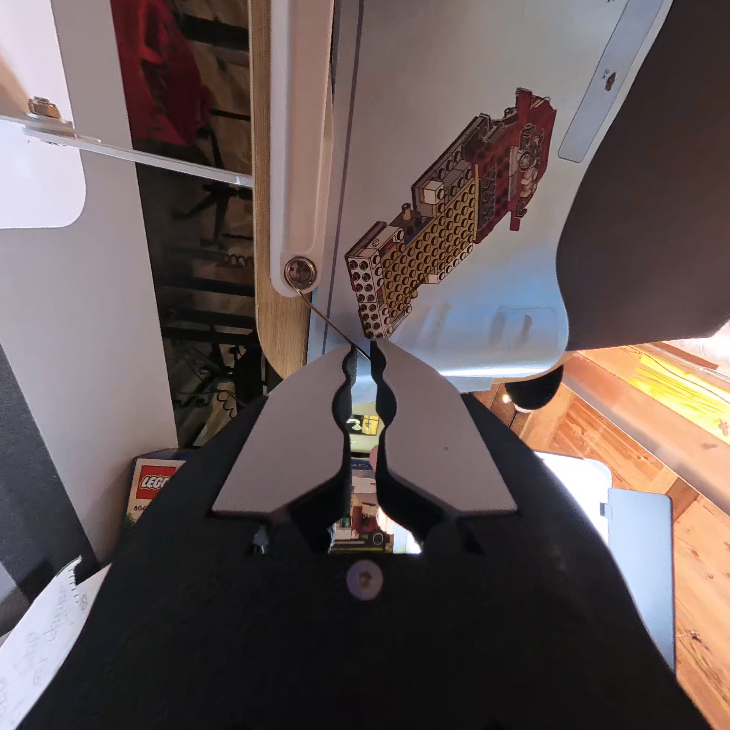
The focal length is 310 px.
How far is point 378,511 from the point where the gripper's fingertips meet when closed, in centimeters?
23.9

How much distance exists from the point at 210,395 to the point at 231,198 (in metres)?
1.633

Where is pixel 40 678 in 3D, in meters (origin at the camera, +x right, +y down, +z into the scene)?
(-0.192, 0.186, 0.181)

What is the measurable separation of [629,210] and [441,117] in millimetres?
129

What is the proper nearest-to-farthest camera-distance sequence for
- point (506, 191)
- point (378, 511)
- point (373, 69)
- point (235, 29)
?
point (373, 69) < point (506, 191) < point (378, 511) < point (235, 29)

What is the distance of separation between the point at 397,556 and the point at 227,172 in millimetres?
160

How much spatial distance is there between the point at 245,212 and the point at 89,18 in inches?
121.90

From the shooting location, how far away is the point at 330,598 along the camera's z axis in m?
0.047

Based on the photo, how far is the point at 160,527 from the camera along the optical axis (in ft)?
0.199

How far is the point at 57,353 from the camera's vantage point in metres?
0.198

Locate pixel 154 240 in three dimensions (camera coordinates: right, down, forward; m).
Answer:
(-1.031, -0.609, 1.503)

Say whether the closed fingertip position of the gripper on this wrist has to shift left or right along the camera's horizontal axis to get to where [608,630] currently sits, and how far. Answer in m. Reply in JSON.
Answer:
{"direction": "right", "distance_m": 0.038}

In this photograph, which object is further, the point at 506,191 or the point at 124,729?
the point at 506,191

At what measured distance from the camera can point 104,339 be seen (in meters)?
0.239

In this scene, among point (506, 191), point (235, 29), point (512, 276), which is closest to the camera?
point (506, 191)

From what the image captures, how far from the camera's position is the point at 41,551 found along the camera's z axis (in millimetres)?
201

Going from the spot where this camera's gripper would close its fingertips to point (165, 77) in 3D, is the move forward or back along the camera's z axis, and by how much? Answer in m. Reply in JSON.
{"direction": "forward", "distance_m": 0.946}

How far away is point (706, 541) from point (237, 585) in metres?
3.145

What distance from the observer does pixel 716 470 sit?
60.10 inches

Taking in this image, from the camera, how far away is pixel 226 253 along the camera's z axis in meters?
2.397

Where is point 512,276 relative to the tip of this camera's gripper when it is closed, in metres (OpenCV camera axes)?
(0.072, -0.035, 0.006)

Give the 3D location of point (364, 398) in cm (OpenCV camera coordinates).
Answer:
(0.0, 1.8, 16.1)

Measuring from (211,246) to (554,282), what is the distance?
2460mm

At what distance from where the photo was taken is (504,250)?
139mm

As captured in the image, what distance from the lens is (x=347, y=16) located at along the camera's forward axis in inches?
2.98

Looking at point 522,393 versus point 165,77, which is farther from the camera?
point 522,393

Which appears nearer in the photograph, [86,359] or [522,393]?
[86,359]
